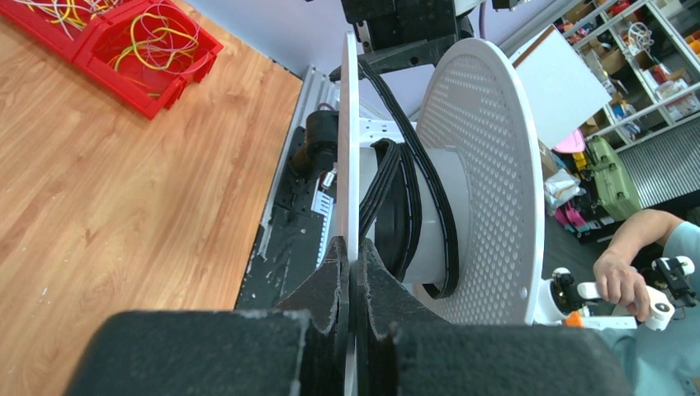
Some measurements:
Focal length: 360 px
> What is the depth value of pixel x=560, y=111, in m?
The camera is 2.486 meters from pixel x=560, y=111.
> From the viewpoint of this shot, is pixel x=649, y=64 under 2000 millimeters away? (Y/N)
N
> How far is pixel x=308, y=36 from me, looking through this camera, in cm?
Roughly 81.3 centimeters from the viewpoint.
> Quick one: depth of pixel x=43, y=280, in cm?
About 39.7 centimeters.
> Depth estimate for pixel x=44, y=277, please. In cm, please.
Roughly 39.9 centimeters from the viewpoint.
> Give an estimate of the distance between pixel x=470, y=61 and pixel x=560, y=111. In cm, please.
About 275.3 centimeters, straight-line.
